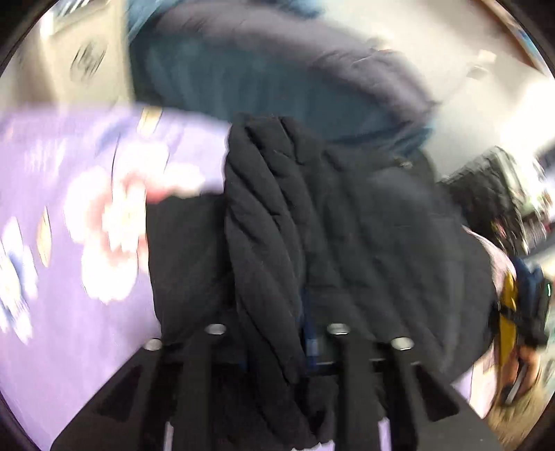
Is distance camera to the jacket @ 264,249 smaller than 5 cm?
Nope
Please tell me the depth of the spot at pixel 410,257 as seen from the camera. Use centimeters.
I'd say 19.5 cm.
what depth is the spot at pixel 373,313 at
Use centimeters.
That's 16.5 cm.
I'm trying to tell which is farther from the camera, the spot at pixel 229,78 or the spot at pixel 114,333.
The spot at pixel 229,78 is further away.
